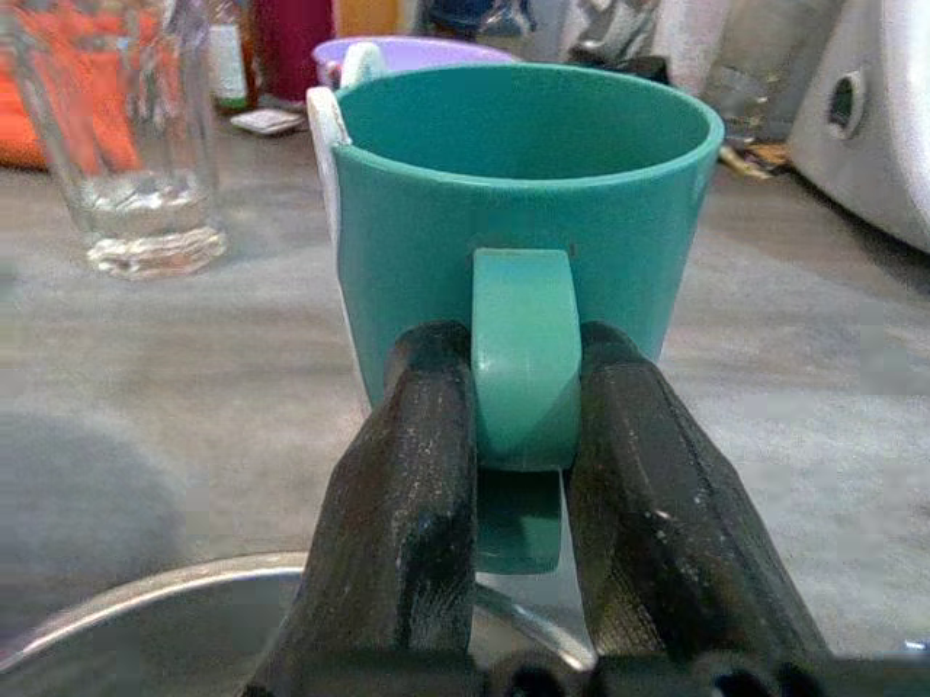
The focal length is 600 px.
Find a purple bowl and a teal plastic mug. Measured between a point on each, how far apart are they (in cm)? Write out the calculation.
Purple bowl: at (433, 54), depth ≈ 44.2 cm
Teal plastic mug: at (518, 202), depth ≈ 9.1 cm
Gap in the image plane ≈ 19.7 cm
Depth gap = 44.2 − 9.1 = 35.1 cm
Total distance = √(gap in the image plane² + depth gap²) = √(19.7² + 35.1²) = 40.3 cm
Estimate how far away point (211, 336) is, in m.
0.233
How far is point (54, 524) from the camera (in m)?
0.159
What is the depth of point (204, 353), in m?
0.224
